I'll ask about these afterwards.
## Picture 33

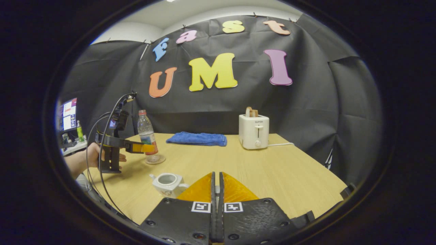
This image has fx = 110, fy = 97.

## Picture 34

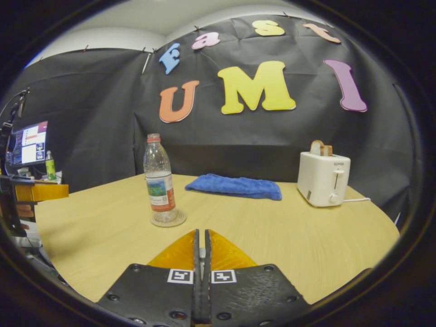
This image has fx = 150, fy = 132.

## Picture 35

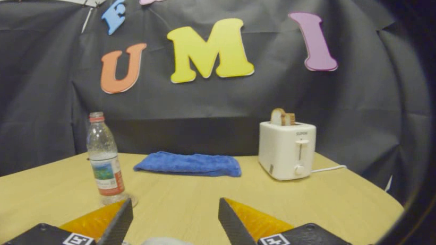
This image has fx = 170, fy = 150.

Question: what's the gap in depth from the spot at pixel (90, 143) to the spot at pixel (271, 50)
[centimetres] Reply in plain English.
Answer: Depth difference is 36.0 centimeters.

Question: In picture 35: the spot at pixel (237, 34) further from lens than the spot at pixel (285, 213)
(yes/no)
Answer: yes

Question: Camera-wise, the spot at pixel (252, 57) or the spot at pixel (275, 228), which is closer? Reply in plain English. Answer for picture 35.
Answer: The spot at pixel (275, 228) sits closer.

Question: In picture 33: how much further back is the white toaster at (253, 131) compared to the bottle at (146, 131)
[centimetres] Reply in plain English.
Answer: It's 14.0 centimeters deeper.

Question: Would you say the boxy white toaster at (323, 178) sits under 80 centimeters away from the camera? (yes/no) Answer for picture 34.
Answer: yes

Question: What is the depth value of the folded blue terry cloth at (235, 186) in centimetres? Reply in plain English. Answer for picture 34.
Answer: 52.7 centimeters, roughly.

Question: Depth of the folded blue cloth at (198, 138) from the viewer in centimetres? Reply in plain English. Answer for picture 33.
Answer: 61.8 centimeters from the camera.

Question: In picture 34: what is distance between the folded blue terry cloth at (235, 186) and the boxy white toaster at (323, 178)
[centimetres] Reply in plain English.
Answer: They're about 31.2 centimeters apart.

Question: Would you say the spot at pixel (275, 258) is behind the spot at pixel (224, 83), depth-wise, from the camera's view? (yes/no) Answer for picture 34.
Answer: no

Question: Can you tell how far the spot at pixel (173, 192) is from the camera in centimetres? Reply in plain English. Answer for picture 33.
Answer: About 15.8 centimeters from the camera.

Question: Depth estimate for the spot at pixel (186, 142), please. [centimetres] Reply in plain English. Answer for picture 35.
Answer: I'd say 70.9 centimeters.

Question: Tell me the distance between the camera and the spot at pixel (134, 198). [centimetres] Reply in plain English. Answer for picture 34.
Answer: The spot at pixel (134, 198) sits about 43.0 centimeters away.

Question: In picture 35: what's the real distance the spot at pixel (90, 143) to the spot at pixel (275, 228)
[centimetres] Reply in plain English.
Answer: Looks like 31.5 centimeters.

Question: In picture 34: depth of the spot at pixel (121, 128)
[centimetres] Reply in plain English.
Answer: Depth: 85.3 centimeters.

